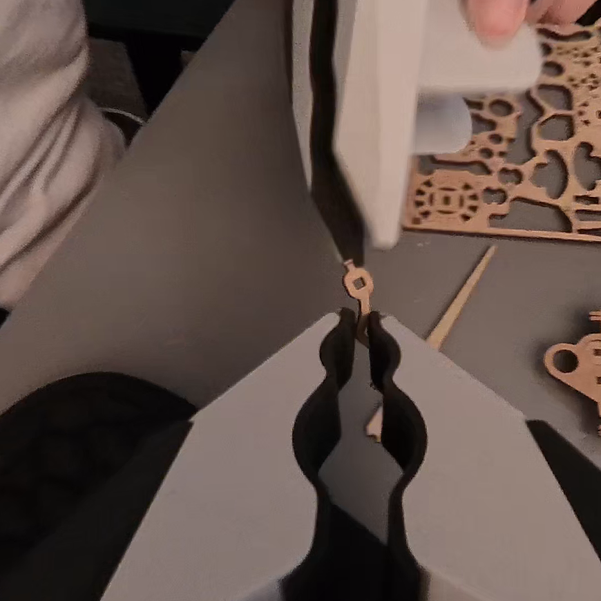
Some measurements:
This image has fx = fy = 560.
Input: which is deeper point column 380, row 27 or point column 543, row 87
Output: point column 543, row 87
Input: which is deeper point column 81, row 401 or point column 545, row 582
Output: point column 81, row 401
Input: which is deeper point column 184, row 532 or point column 140, row 253
Output: point column 140, row 253
Input: Please tell me the depth of point column 39, row 331 as seen from the camera.
Output: approx. 25 cm
Input: Tell me the distance between point column 39, row 331 and point column 380, row 27.
Output: approx. 19 cm
